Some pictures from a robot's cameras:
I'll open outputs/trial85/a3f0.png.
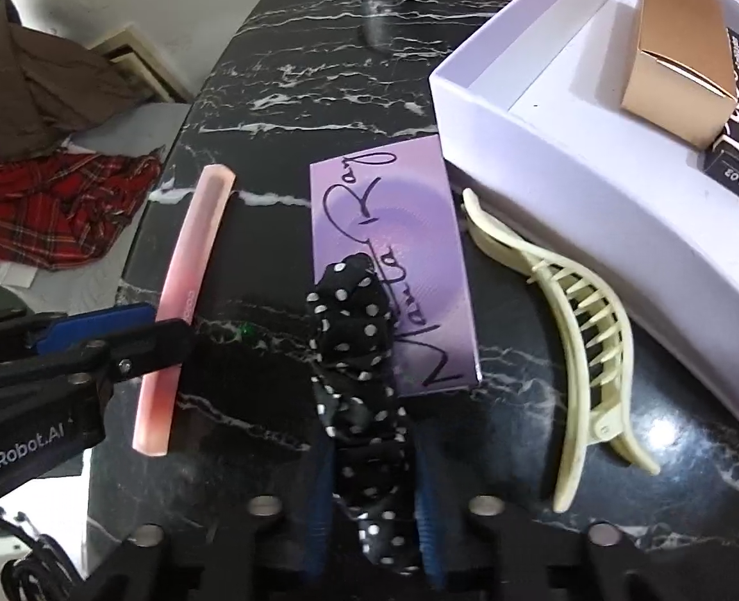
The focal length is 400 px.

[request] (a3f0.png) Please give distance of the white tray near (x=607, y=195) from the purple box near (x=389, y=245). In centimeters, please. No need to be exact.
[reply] ~7 centimeters
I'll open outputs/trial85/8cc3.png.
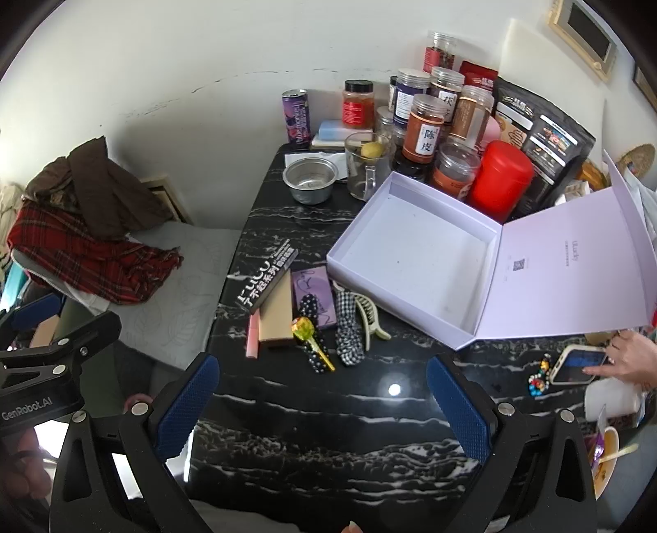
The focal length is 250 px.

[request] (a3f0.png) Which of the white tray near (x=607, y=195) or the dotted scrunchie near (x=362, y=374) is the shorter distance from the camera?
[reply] the white tray
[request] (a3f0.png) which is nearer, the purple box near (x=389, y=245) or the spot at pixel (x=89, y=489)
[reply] the purple box near (x=389, y=245)
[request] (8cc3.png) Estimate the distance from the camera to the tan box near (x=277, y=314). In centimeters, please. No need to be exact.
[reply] ~32 centimeters
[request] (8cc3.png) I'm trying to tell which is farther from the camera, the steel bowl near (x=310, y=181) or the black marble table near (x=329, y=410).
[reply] the steel bowl
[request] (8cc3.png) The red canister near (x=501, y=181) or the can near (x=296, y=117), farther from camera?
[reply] the can
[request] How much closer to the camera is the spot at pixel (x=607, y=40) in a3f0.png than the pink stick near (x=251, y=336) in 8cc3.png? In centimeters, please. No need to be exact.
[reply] 19 centimeters
